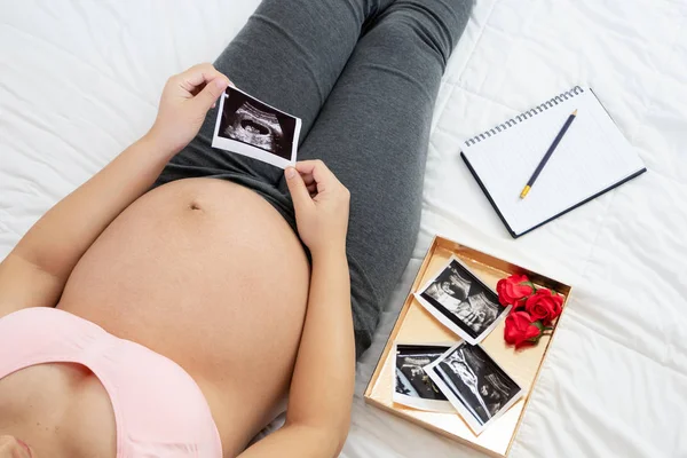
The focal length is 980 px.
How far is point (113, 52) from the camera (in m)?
1.566
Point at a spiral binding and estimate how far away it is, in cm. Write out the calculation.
Location: (526, 115)
Endpoints: (465, 144), (582, 88)
Size in the image = sqrt((582 - 465)^2 + (144 - 88)^2) = 130 px
Actual size: about 20.2 cm
Distance from the camera = focal length * actual size / size in the image = 980 * 20.2 / 130 = 152.3 cm
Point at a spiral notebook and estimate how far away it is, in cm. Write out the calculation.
Location: (566, 166)
Endpoints: (479, 182), (623, 136)
Size in the image = sqrt((623 - 479)^2 + (182 - 136)^2) = 151 px
Actual size: about 22.9 cm
Distance from the camera = focal length * actual size / size in the image = 980 * 22.9 / 151 = 148.6 cm
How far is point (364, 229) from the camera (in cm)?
133.2
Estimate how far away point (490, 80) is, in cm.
156.8
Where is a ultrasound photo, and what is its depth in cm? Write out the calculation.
Location: (463, 302)
Endpoints: (433, 278), (492, 328)
Size in the image = sqrt((492 - 433)^2 + (328 - 278)^2) = 77 px
Actual size: about 10.9 cm
Distance from the camera = focal length * actual size / size in the image = 980 * 10.9 / 77 = 138.7 cm
